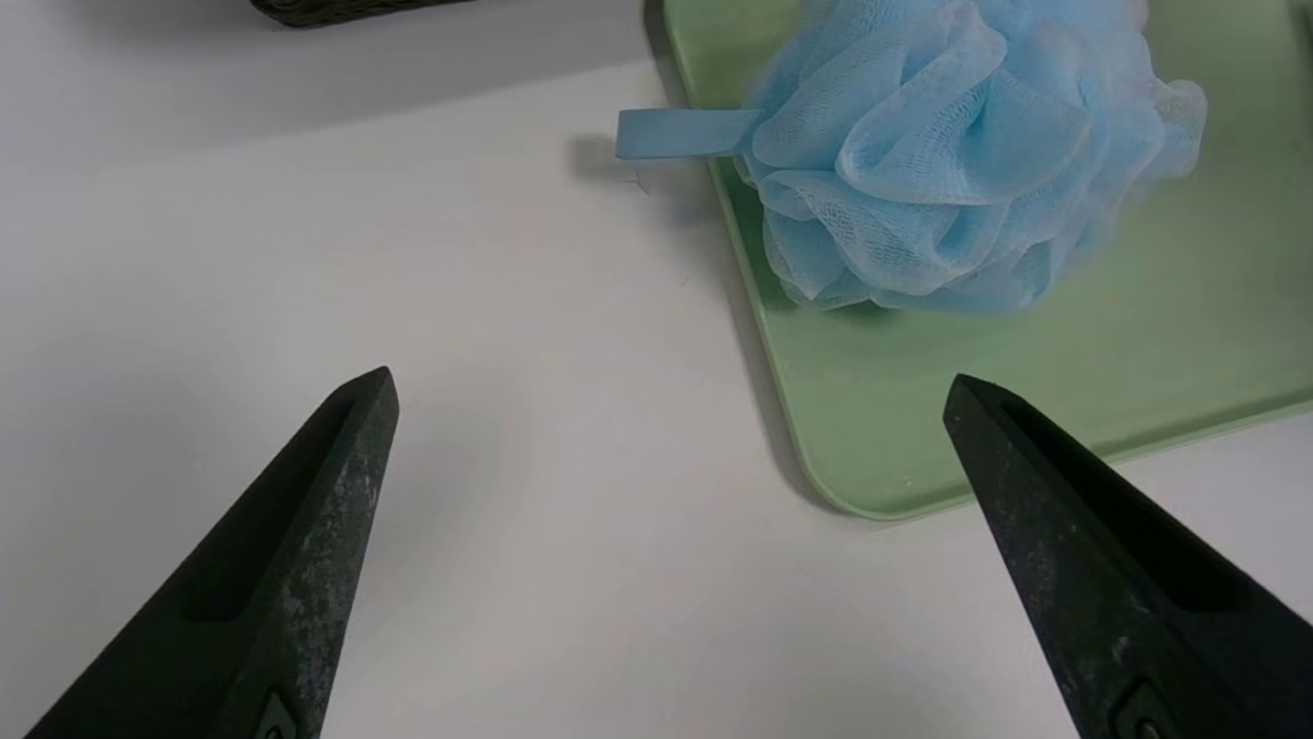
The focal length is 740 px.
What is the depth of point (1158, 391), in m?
0.31
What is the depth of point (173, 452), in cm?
29.3
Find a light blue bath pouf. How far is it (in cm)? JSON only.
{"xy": [947, 150], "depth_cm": 22.0}
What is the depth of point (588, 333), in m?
0.31
